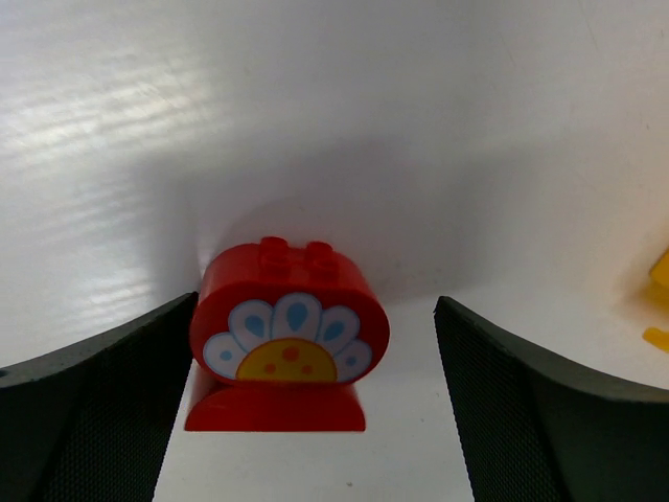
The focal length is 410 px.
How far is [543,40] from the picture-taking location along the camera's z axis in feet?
0.451

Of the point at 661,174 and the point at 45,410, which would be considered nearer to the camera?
the point at 45,410

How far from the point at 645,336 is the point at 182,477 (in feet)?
0.685

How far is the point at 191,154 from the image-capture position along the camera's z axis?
0.132m

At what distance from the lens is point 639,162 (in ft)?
0.531

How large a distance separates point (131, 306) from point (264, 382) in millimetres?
61

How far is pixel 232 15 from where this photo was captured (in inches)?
4.70

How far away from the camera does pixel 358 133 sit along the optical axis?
138 mm

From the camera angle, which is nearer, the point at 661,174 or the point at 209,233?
the point at 209,233

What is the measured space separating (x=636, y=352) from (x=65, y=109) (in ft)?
0.860

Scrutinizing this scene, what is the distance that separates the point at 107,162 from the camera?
128 mm

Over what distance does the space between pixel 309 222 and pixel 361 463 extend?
0.413 ft

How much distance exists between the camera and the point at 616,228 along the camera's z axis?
17.2 centimetres

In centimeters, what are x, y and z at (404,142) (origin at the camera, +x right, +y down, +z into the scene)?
(2.5, -3.9, 14.2)

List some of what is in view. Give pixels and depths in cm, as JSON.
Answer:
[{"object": "red lego", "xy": [287, 335], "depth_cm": 11.9}]

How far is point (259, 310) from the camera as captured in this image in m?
0.115

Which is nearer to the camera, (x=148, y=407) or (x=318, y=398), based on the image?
(x=148, y=407)

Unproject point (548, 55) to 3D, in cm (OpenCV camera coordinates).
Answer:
(7.4, -6.8, 14.0)
